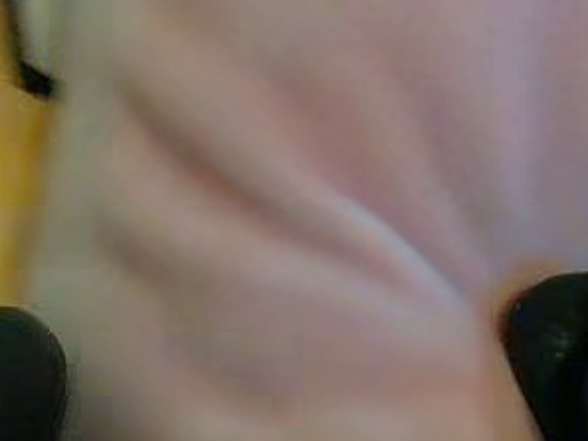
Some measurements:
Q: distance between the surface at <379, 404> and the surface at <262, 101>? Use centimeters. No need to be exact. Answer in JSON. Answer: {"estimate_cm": 4}
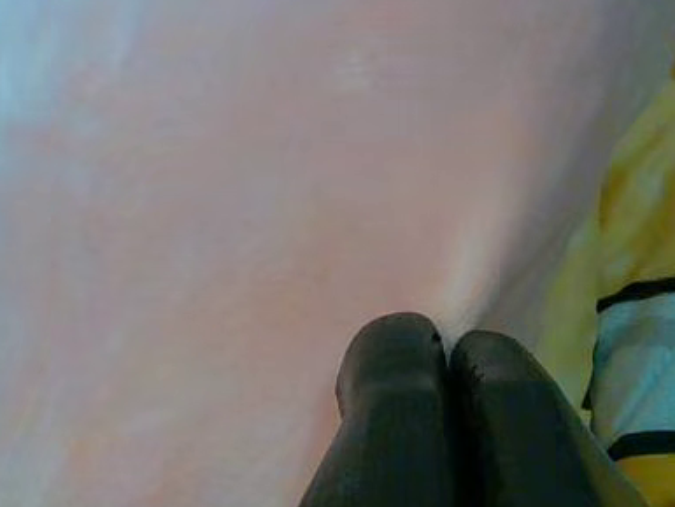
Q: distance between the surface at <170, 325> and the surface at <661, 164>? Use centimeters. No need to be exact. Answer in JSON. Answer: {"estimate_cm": 19}
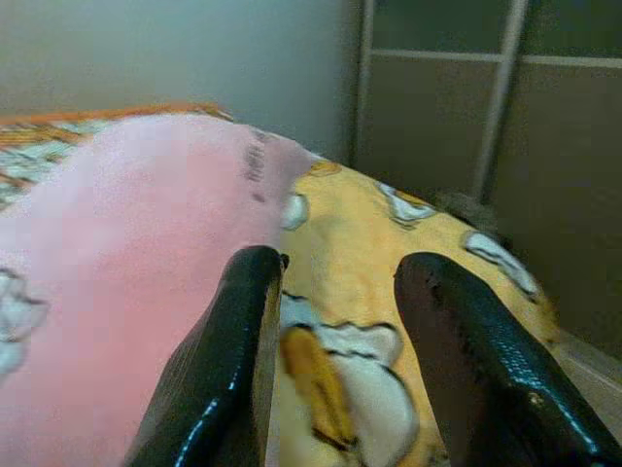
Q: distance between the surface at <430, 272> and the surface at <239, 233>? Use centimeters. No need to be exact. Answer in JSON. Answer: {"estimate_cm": 21}
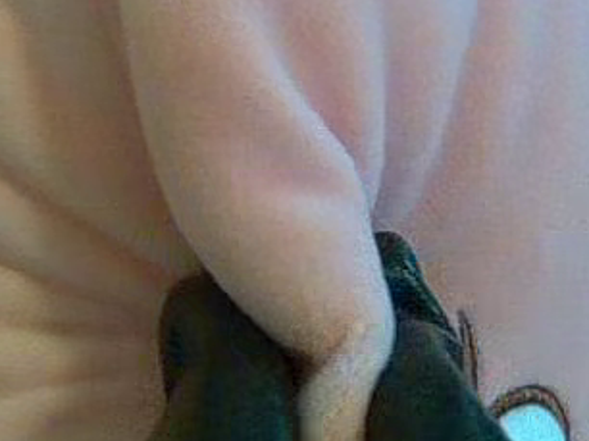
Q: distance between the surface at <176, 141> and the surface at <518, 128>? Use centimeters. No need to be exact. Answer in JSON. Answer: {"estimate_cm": 6}
